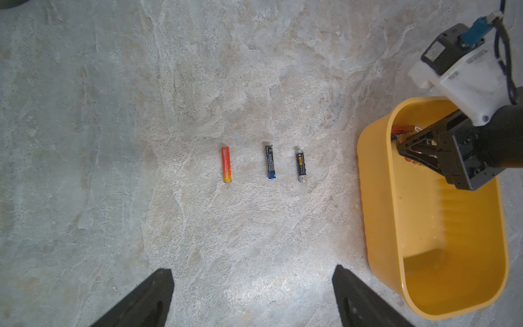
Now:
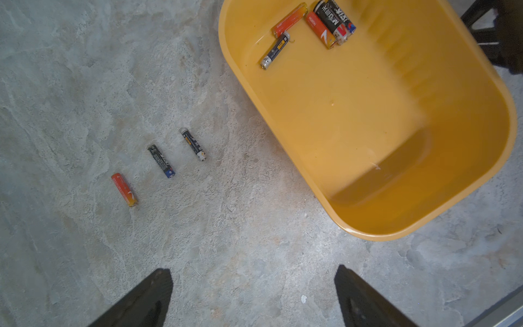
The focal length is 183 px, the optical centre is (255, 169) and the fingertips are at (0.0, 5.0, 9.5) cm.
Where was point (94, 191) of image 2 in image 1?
[194, 146]
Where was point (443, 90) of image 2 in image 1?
[467, 235]
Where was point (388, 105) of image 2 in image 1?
[428, 222]
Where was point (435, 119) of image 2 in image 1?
[451, 248]
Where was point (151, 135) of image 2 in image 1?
[269, 135]
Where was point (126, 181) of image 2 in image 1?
[229, 157]
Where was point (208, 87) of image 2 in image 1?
[329, 131]
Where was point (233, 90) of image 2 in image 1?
[345, 146]
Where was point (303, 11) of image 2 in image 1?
[412, 130]
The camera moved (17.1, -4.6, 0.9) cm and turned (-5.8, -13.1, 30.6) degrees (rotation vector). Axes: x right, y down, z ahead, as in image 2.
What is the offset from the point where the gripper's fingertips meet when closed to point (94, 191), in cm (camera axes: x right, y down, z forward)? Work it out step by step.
Match in image 1: (194, 146)
Lens distortion: small
Corrected for the turn = (194, 146) rotated by (5.8, 13.1, -30.6) degrees = (228, 152)
Parallax in x = 228 - 94 = 134 px
Pixels from centre = 228 - 255 = -27 px
Depth = (focal length * move right - pixels from centre * move ahead) / parallax = (183 * 17.1 - (-27) * 0.9) / 134 = (3129.3 - (-24.3)) / 134 = 3153.6 / 134 = 23.5 cm
Right of the camera: about -20.7 cm
Down from the camera: about 2.6 cm
Offset = (right, down, depth) - fingertips = (-20.7, 2.6, 23.5) - (0.0, 5.0, 9.5) = (-20.7, -2.4, 14.0) cm
Between the fingers? no
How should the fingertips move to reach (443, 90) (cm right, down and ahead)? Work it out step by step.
Match in image 1: (467, 235)
Lens distortion: small
Corrected for the turn = (467, 235) rotated by (5.8, 13.1, -30.6) degrees = (605, 61)
Parallax in x = 605 - 443 = 162 px
Pixels from centre = 605 - 255 = 350 px
Depth = (focal length * move right - pixels from centre * move ahead) / parallax = (183 * 17.1 - 350 * 0.9) / 162 = (3129.3 - 315) / 162 = 2814.3 / 162 = 17.4 cm
Right of the camera: about 17.9 cm
Down from the camera: about -7.1 cm
Offset = (right, down, depth) - fingertips = (17.9, -7.1, 17.4) - (0.0, 5.0, 9.5) = (17.9, -12.1, 7.9) cm
Between the fingers? no
